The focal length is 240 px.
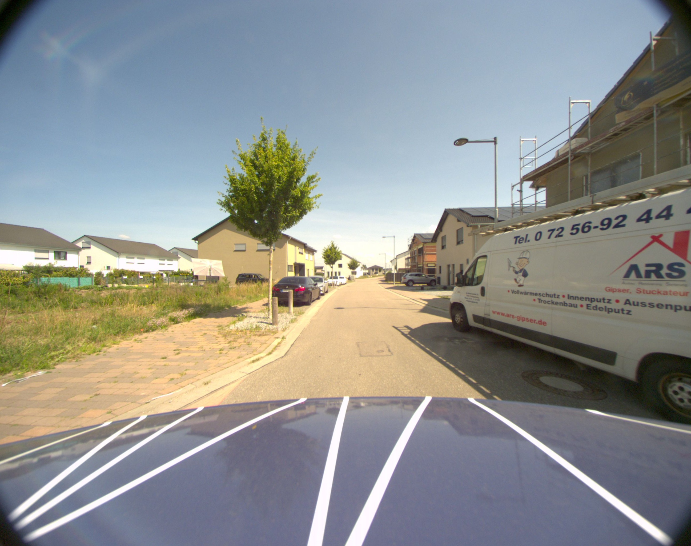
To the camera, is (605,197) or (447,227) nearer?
(605,197)

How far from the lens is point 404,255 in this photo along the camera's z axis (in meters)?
57.2

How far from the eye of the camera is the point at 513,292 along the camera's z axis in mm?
4422

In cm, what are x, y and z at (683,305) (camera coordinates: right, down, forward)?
(321, 29, 231)

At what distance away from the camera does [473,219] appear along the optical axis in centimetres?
1958

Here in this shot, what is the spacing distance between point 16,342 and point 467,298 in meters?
9.05

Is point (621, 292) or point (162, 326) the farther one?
point (162, 326)

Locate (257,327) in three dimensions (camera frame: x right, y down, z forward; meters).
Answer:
(-2.63, 1.53, 7.17)

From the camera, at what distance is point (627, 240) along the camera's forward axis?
2.80m

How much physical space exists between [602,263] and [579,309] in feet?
2.12

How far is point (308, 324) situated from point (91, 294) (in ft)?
92.5

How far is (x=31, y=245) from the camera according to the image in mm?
32865

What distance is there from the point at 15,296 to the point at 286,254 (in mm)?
23583

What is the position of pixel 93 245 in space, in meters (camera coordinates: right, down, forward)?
(-47.33, -5.54, 45.32)

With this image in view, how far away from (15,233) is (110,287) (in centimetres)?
2336

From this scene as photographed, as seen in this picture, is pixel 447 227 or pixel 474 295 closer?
pixel 474 295

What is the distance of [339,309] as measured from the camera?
11.6 metres

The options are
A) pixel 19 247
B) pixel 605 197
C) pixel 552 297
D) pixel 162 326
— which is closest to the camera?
pixel 552 297

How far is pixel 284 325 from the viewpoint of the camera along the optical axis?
7.85 m

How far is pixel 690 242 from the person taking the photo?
2316 millimetres

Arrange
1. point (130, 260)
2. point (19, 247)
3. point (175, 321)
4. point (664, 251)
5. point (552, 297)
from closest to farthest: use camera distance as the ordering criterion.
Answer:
point (664, 251)
point (552, 297)
point (175, 321)
point (19, 247)
point (130, 260)

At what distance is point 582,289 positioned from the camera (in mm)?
3240

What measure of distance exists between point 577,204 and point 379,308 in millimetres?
8585
